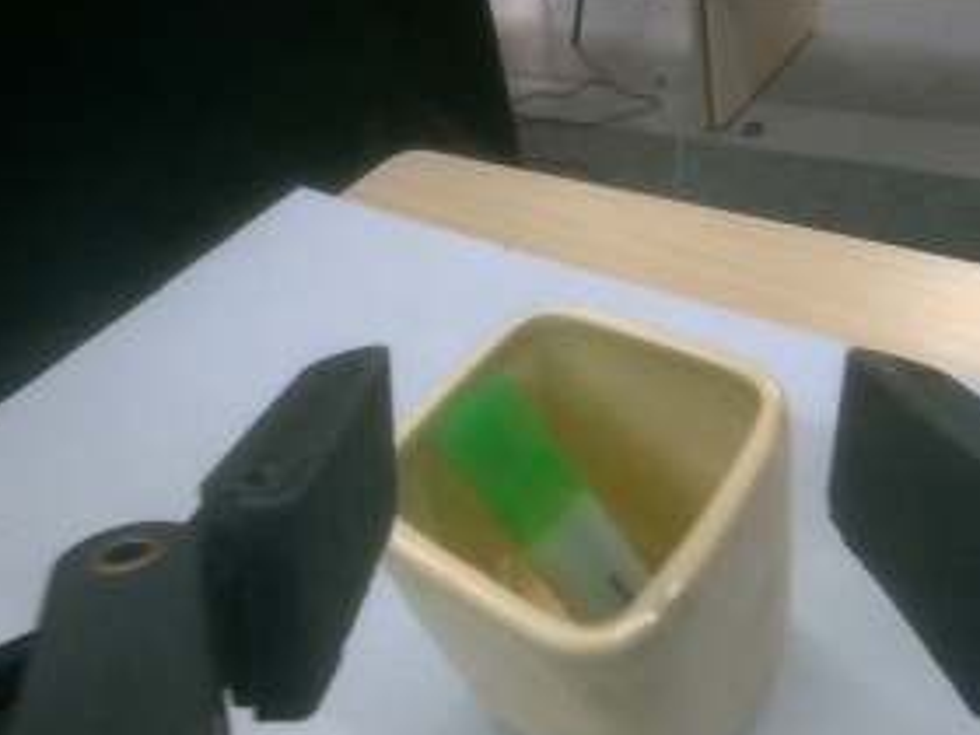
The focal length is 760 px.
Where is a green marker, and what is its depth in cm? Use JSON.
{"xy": [491, 435], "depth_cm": 19.4}
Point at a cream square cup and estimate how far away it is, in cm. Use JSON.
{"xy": [631, 687], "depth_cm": 14.8}
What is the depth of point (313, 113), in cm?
107.0
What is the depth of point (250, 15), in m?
0.945
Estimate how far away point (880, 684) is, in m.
0.226
